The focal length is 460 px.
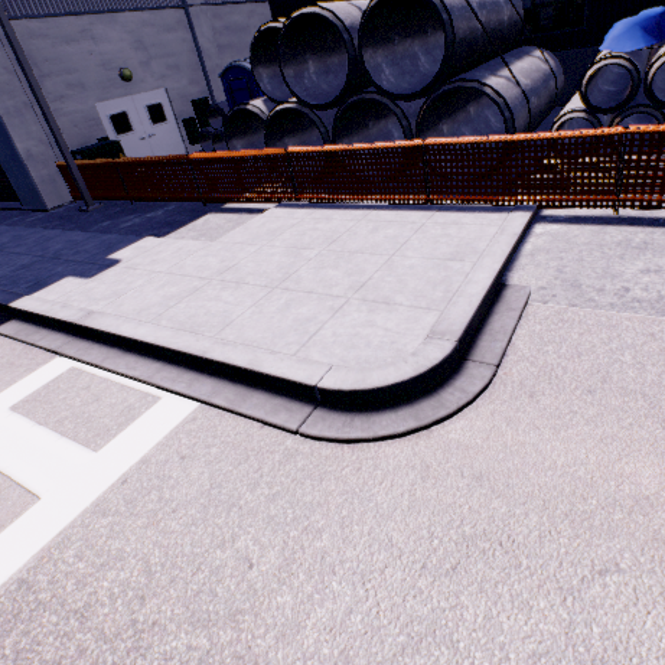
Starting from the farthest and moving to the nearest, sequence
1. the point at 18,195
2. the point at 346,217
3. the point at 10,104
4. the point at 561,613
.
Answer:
the point at 18,195 → the point at 10,104 → the point at 346,217 → the point at 561,613

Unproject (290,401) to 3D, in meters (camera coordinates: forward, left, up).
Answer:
(4.75, 0.41, -0.68)

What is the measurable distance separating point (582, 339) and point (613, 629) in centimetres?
279

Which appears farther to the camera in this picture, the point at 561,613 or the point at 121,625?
the point at 121,625

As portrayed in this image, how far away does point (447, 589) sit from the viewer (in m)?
3.05

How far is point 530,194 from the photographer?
716cm

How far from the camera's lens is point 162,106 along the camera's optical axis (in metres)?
17.1

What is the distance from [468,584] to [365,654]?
29.4 inches

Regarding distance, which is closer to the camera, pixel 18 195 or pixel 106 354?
pixel 106 354

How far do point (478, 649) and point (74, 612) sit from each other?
2740mm

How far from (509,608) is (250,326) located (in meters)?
3.97

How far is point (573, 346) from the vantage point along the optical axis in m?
4.66

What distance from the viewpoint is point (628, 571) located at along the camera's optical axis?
9.48 feet

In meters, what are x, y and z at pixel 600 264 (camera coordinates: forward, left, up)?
(5.62, -3.39, 0.87)

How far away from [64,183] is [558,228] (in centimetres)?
1450

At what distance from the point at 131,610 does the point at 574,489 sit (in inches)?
127

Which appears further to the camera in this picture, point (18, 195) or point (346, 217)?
point (18, 195)

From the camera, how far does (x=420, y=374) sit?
4.38 meters

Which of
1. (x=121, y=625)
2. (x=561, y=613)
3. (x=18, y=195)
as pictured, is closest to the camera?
(x=561, y=613)

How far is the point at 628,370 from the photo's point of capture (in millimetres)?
4243

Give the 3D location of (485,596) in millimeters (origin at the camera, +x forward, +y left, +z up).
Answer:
(2964, -956, -1627)

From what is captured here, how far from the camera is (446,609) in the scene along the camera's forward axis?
2.96m

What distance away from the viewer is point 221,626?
3.18 m
